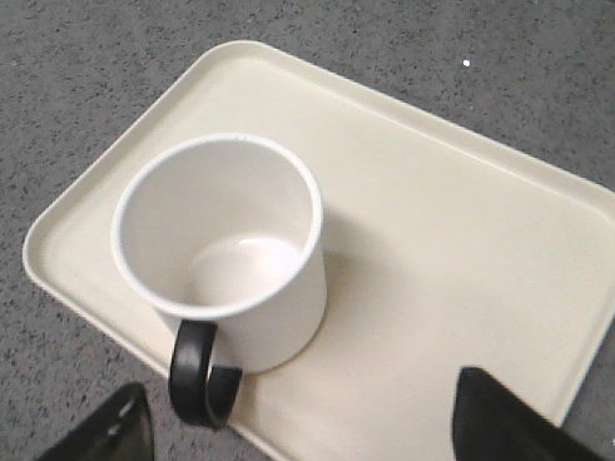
> After turning the picture upside down, would the handle end up nearer the top edge than the mug? Answer in JSON.
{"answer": "yes"}
> From the camera's view, which side of the gripper is the handle on, right or left? Answer in JSON.
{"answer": "left"}
> Ranked by vertical place in the image, with rank 1 nearest the top edge, which of the mug or the handle has the lower-numbered rank? Answer in JSON.
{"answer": "the mug"}
> If the robot grabbed at the view's centre and missed the handle, which way should the next attempt move, left or right? Answer in JSON.
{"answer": "left"}
